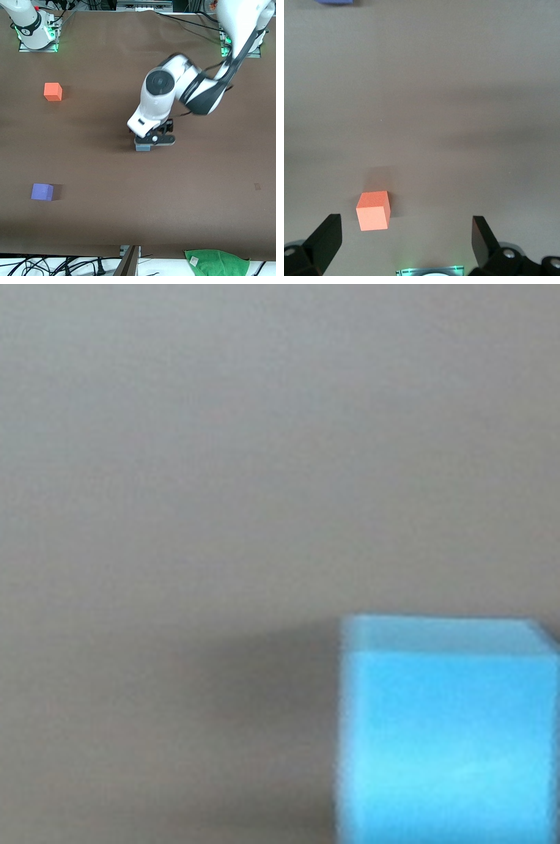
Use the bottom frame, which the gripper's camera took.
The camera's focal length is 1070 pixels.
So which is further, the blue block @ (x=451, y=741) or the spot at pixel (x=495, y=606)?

the spot at pixel (x=495, y=606)

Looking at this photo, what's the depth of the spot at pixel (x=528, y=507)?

341 millimeters

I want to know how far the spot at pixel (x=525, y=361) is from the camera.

334 millimeters

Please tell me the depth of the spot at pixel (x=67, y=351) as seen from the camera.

347 millimeters

